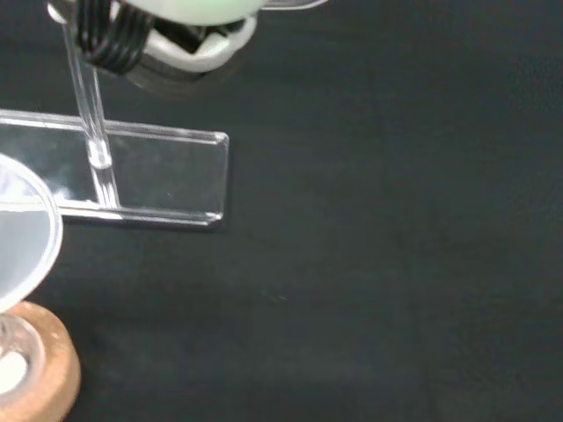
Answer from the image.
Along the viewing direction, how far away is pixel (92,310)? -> 0.36 meters
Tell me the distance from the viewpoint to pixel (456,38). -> 0.64 meters
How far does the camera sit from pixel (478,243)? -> 0.44 meters
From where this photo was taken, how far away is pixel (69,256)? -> 0.39 meters
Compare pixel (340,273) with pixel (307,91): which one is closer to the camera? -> pixel (340,273)
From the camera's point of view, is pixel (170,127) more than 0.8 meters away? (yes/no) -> no
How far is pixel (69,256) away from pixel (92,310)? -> 0.05 meters
